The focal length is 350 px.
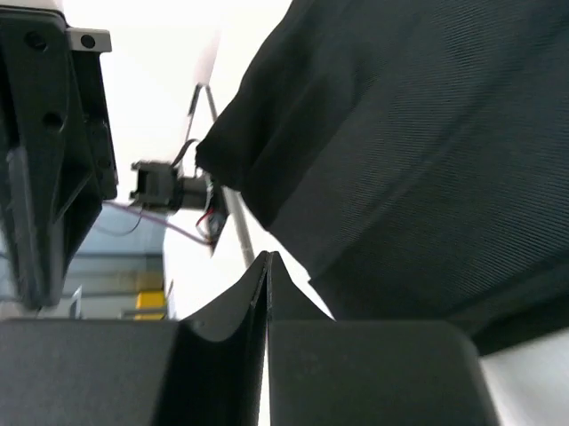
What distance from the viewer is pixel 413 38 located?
0.597 ft

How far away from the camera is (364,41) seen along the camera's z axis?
0.712ft

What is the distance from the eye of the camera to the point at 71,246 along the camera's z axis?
0.18 meters

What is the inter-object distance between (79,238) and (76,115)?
0.06 meters

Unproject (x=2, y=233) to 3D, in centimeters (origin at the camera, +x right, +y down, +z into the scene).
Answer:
(-11.8, 0.6, 14.3)

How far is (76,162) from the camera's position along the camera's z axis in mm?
189

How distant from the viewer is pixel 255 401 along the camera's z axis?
67 mm

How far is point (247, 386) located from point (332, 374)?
0.111 feet

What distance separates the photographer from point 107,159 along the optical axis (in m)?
0.20

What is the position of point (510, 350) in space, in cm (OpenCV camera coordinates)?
(11.1, 6.5, 16.9)

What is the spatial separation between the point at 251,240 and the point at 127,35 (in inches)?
21.22

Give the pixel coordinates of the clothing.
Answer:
(427, 133)

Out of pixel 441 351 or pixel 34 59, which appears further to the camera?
pixel 34 59

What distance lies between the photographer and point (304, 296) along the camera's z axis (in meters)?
0.09

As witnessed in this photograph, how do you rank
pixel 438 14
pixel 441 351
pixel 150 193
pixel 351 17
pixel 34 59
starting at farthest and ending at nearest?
1. pixel 150 193
2. pixel 351 17
3. pixel 438 14
4. pixel 34 59
5. pixel 441 351

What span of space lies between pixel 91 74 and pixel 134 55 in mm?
654

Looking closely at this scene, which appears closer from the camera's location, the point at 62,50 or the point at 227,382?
the point at 227,382

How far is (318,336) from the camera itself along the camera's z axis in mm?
32
